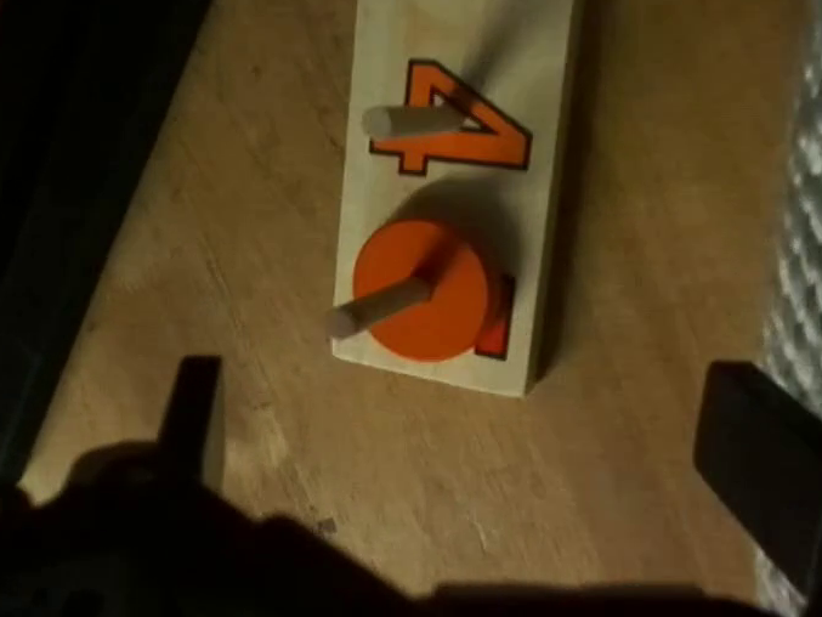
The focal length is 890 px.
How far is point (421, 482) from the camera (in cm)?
24.9
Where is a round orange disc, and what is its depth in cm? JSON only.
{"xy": [421, 309], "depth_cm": 21.9}
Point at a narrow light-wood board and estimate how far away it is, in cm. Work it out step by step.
Pixel: (397, 32)
Endpoints: (349, 95), (567, 115)
Apparent size = √((567 - 349)² + (115 - 95)²) = 219 px
True size ≈ 5.5 cm
Depth = focal length × true size / apparent size = 890 × 5.5 / 219 = 22.4 cm
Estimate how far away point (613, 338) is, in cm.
21.7
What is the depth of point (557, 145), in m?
0.21
